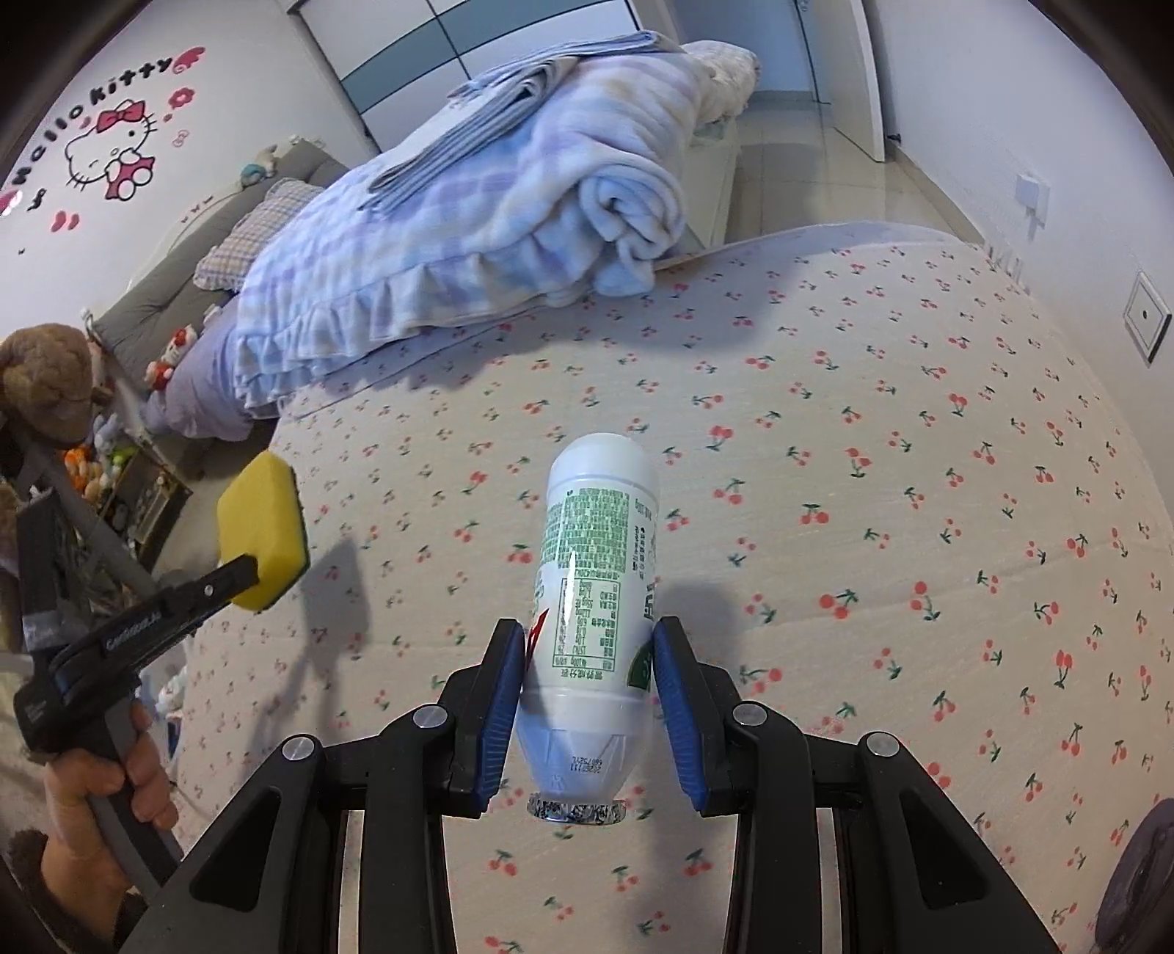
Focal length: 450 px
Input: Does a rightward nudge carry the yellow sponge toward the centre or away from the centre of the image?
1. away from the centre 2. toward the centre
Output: 2.
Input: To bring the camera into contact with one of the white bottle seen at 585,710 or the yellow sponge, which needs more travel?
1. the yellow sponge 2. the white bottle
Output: 1.
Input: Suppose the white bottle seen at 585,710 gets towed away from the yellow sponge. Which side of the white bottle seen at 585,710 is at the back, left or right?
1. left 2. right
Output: 1.
